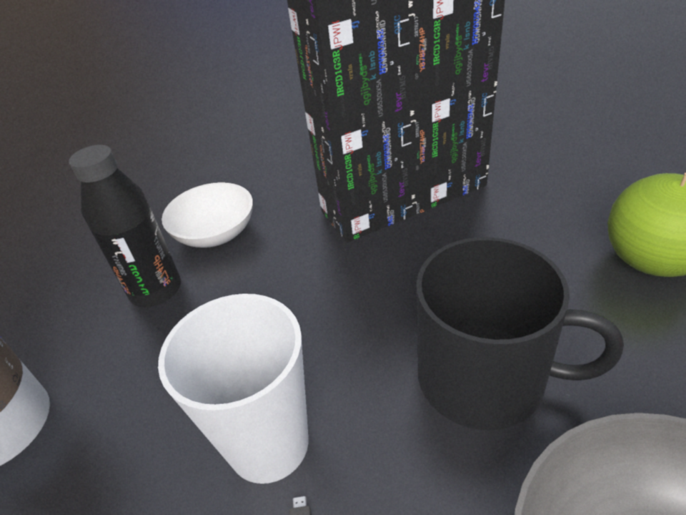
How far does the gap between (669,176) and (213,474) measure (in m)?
0.394

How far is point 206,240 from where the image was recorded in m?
0.485

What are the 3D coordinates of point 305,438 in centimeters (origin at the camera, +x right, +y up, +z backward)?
(-2.4, -11.5, -33.8)

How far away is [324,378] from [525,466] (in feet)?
0.480

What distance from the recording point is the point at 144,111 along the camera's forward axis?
752 mm

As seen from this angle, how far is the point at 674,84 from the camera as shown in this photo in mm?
654

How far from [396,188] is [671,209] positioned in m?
0.216

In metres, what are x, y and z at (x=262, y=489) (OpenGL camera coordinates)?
(-0.051, -0.146, -0.334)

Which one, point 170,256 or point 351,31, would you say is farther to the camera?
point 170,256

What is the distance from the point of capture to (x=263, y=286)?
46.8 centimetres

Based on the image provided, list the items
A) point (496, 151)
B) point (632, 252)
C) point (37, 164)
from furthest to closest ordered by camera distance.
1. point (37, 164)
2. point (496, 151)
3. point (632, 252)

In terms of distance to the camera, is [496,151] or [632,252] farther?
[496,151]

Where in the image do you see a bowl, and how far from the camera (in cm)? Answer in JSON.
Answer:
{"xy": [208, 214], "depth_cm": 54.6}

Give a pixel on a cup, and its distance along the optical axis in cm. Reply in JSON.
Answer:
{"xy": [236, 368], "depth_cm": 34.3}

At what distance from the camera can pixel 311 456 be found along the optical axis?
1.138 feet

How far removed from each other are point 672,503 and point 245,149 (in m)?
0.535

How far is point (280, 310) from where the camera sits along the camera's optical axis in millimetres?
303

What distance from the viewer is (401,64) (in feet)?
1.352

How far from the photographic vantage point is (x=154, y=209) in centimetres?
57.1
